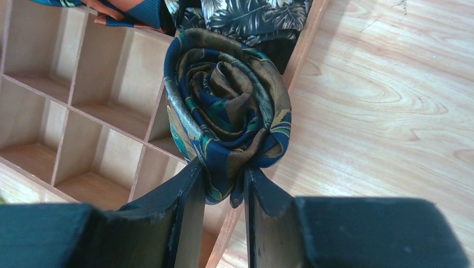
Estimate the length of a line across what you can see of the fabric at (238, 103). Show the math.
Actual span ~ 7.1 cm
Edges: (173, 137), (282, 81)
Span in pixels = sqrt((282 - 173)**2 + (137 - 81)**2) = 123 px
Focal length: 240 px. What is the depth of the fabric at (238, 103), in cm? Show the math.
Distance from the camera = focal length * actual span / span in pixels = 240 * 7.1 / 123 = 13.9 cm
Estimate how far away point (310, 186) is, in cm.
21.0
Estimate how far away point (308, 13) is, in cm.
14.8
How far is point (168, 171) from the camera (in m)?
0.242
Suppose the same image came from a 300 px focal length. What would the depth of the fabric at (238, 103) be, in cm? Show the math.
Distance from the camera = focal length * actual span / span in pixels = 300 * 7.1 / 123 = 17.3 cm
